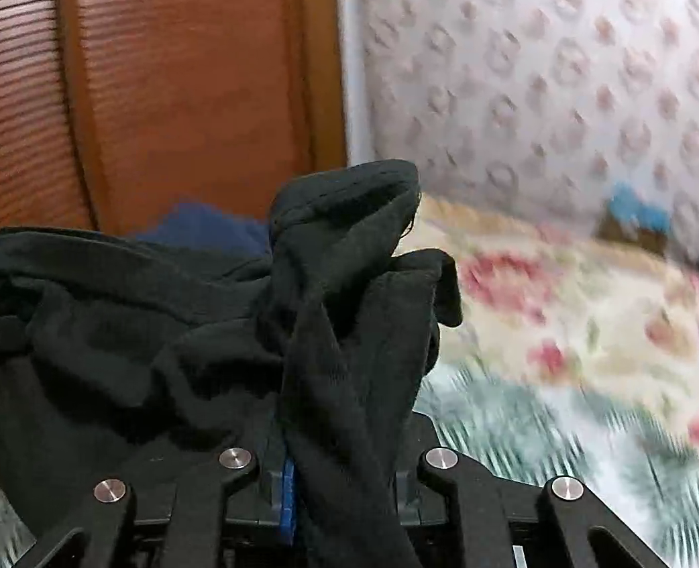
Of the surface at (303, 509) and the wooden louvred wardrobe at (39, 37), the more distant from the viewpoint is the wooden louvred wardrobe at (39, 37).
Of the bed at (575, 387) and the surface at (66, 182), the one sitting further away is the surface at (66, 182).
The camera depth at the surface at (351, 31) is 2.07 m.
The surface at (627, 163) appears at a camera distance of 1.59 m.
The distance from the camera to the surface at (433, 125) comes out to 2.11 m.
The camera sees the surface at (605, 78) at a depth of 1.48 m.
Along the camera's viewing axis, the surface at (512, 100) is 1.80 m out.
